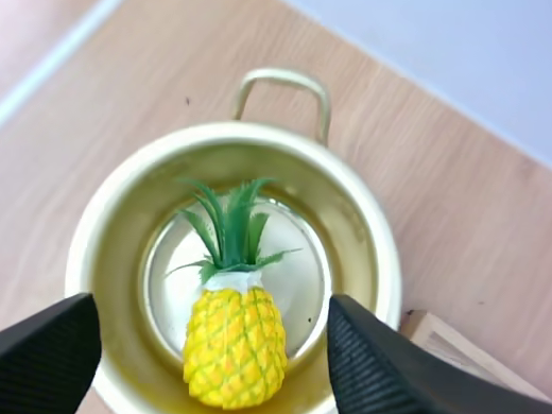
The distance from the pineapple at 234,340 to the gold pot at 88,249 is 8.5 cm.
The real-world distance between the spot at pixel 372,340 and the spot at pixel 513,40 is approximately 33.7 cm.
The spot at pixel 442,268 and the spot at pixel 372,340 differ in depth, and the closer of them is the spot at pixel 372,340.
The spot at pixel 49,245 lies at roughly 26.8 cm from the camera.
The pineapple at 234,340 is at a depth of 20.5 cm.
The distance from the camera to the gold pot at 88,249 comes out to 20.0 cm.
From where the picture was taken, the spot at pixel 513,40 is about 33.0 cm away.
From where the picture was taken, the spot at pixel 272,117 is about 30.0 cm away.
